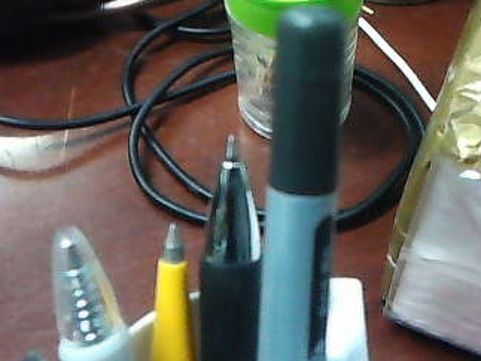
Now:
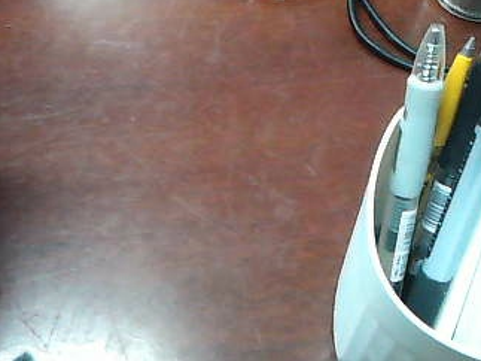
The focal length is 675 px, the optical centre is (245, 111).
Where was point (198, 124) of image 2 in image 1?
out of view
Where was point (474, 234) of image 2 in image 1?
out of view
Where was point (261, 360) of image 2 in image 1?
out of view
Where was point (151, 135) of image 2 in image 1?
out of view
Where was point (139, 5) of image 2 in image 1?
out of view
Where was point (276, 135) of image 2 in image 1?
out of view
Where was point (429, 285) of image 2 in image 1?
out of view
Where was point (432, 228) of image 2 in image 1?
out of view
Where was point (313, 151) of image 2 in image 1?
out of view
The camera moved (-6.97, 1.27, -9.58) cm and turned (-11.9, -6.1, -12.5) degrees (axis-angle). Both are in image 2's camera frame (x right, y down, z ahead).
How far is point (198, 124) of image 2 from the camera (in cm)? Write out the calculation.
Same point in image 1: out of view, so can't triangulate
Depth by eye ≈ 33.2 cm
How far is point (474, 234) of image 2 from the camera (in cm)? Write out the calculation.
Same point in image 1: out of view, so can't triangulate
Depth by eye ≈ 22.2 cm
